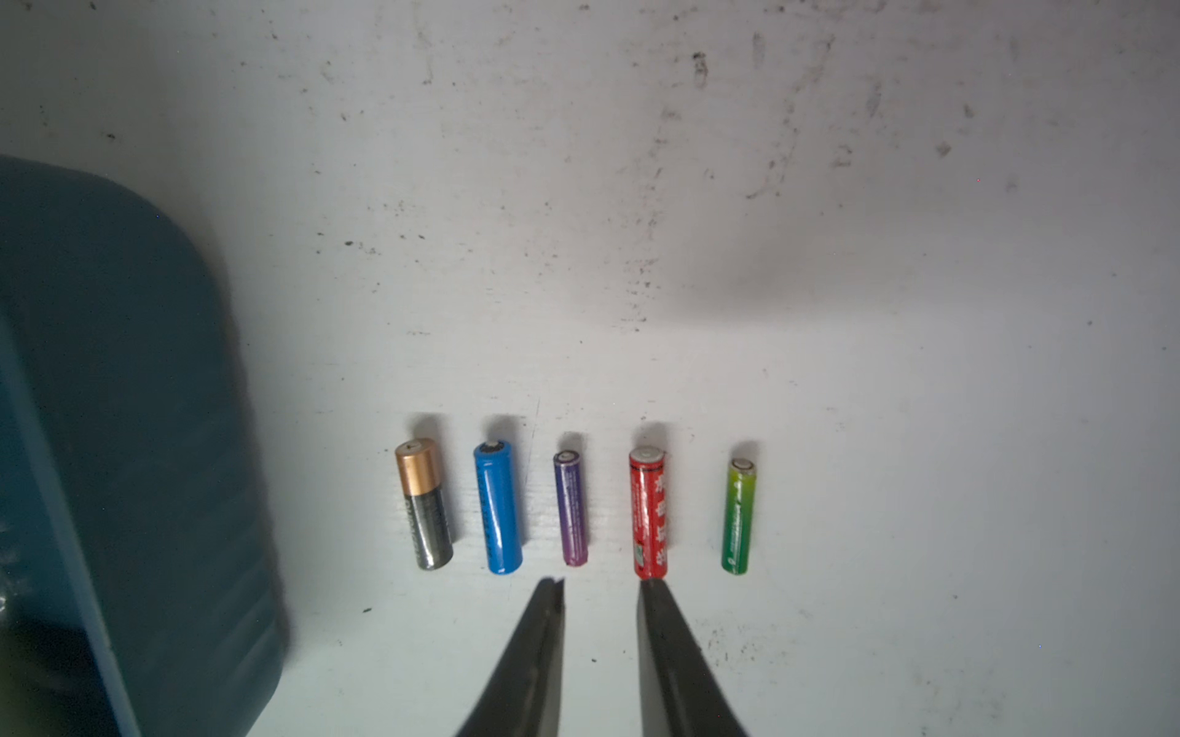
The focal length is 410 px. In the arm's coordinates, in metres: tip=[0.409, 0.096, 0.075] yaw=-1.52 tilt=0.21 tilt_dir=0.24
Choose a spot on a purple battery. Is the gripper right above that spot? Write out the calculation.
Purple battery: pixel (567, 462)
Going straight down, the gripper lands at: (599, 458)
Offset right in the picture: about -0.012 m
Offset up in the picture: about 0.002 m
Picture right, in the arm's axes = (cos(yaw), sin(yaw)) = (cos(-1.52), sin(-1.52)) = (0.051, -0.999)
Picture up, in the arm's axes = (-sin(yaw), cos(yaw)) = (0.999, 0.051)
Move = offset right * picture right + offset up * picture up = -0.012 * (0.051, -0.999) + 0.002 * (0.999, 0.051) = (0.001, 0.012) m
Target = tip + move = (0.409, 0.096) + (0.001, 0.012) = (0.410, 0.108) m
Distance to move = sqrt(0.001^2 + 0.012^2) = 0.012 m
Lined up (within 0.02 m)? 0.012 < 0.02, so yes
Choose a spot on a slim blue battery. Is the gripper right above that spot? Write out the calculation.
Slim blue battery: pixel (493, 454)
Going straight down, the gripper lands at: (599, 458)
Offset right in the picture: about -0.039 m
Offset up in the picture: about 0.005 m
Picture right, in the arm's axes = (cos(yaw), sin(yaw)) = (cos(-1.52), sin(-1.52)) = (0.051, -0.999)
Picture up, in the arm's axes = (-sin(yaw), cos(yaw)) = (0.999, 0.051)
Move = offset right * picture right + offset up * picture up = -0.039 * (0.051, -0.999) + 0.005 * (0.999, 0.051) = (0.003, 0.039) m
Target = tip + move = (0.409, 0.096) + (0.003, 0.039) = (0.412, 0.135) m
Distance to move = sqrt(0.003^2 + 0.039^2) = 0.039 m
Lined up (within 0.02 m)? 0.039 >= 0.02, so no
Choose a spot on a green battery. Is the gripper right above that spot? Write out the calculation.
Green battery: pixel (743, 474)
Going straight down, the gripper lands at: (599, 458)
Offset right in the picture: about 0.053 m
Offset up in the picture: about -0.001 m
Picture right, in the arm's axes = (cos(yaw), sin(yaw)) = (cos(-1.52), sin(-1.52)) = (0.051, -0.999)
Picture up, in the arm's axes = (-sin(yaw), cos(yaw)) = (0.999, 0.051)
Move = offset right * picture right + offset up * picture up = 0.053 * (0.051, -0.999) + (-0.001) * (0.999, 0.051) = (0.002, -0.053) m
Target = tip + move = (0.409, 0.096) + (0.002, -0.053) = (0.411, 0.043) m
Distance to move = sqrt(0.002^2 + (-0.053)^2) = 0.053 m
Lined up (within 0.02 m)? 0.053 >= 0.02, so no
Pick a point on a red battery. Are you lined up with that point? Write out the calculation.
Red battery: pixel (649, 518)
Going straight down, the gripper lands at: (599, 458)
Offset right in the picture: about 0.019 m
Offset up in the picture: about -0.016 m
Picture right, in the arm's axes = (cos(yaw), sin(yaw)) = (cos(-1.52), sin(-1.52)) = (0.051, -0.999)
Picture up, in the arm's axes = (-sin(yaw), cos(yaw)) = (0.999, 0.051)
Move = offset right * picture right + offset up * picture up = 0.019 * (0.051, -0.999) + (-0.016) * (0.999, 0.051) = (-0.015, -0.020) m
Target = tip + move = (0.409, 0.096) + (-0.015, -0.020) = (0.394, 0.076) m
Distance to move = sqrt((-0.015)^2 + (-0.020)^2) = 0.025 m
Lined up (within 0.02 m)? 0.025 >= 0.02, so no
